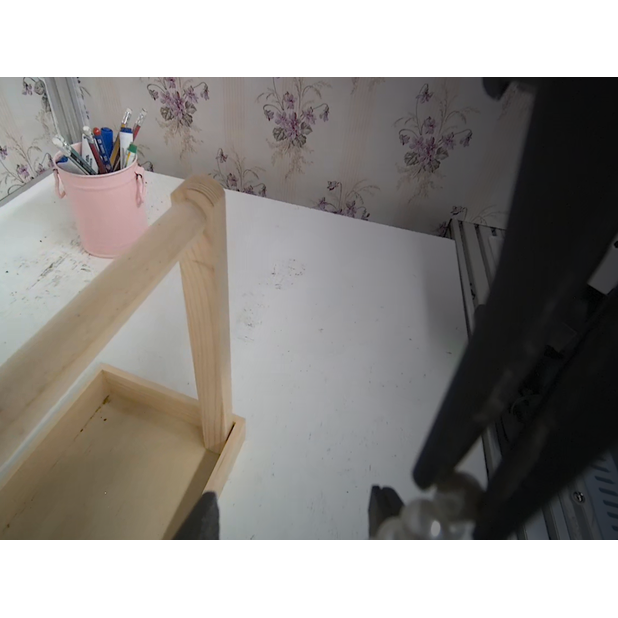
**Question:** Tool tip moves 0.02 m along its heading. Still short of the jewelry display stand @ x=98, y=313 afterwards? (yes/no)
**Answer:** yes

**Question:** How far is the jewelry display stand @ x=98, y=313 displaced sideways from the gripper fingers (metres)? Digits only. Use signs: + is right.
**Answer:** -0.069

